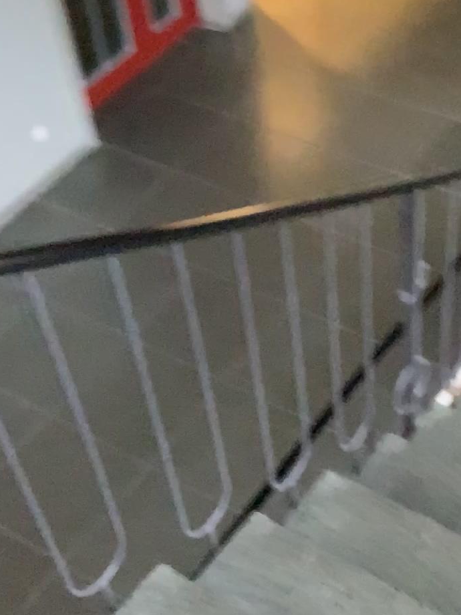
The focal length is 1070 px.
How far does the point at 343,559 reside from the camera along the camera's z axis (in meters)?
2.45

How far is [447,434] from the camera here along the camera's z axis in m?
3.12

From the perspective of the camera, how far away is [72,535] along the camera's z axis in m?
1.92

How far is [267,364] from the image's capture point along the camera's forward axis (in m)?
2.23

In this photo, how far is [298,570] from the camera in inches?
93.3

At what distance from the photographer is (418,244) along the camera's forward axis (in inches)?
107

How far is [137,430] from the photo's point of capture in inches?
76.4

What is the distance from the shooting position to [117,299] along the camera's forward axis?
176 centimetres

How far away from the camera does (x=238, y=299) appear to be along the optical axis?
2045 mm
